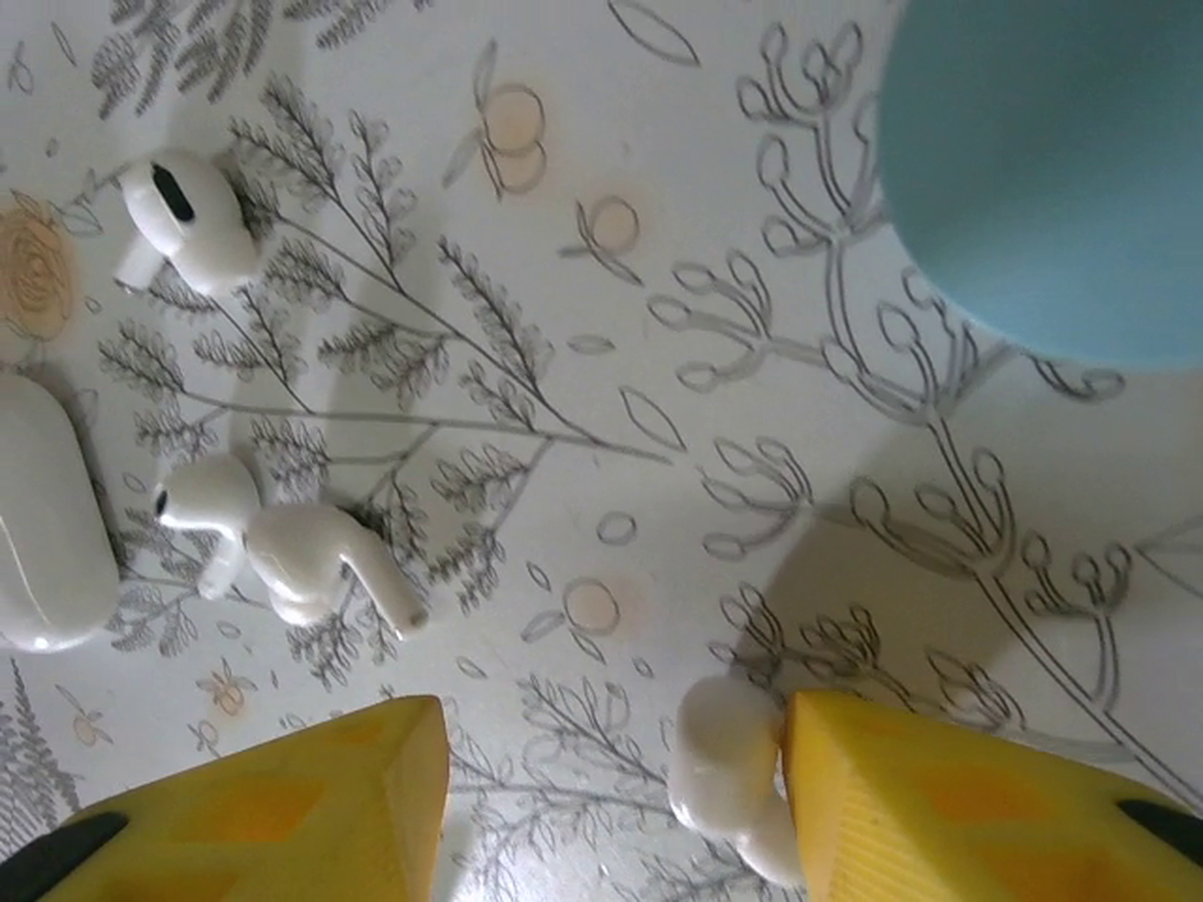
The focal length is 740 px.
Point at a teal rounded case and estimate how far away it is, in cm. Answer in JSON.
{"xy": [1053, 168], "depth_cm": 5.4}
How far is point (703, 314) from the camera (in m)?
0.093
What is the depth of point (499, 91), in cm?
9.8
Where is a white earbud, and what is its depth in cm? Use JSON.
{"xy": [722, 773], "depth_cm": 9.3}
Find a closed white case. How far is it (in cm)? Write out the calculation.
Position in the image: (42, 517)
Edges: (60, 404), (60, 649)
Span in the image = 649 - 404 = 245 px
True span ≈ 5.1 cm
Distance from the camera = focal length · true span / span in the image = 740 · 5.1 / 245 = 15.4 cm
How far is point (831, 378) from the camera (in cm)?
8.8
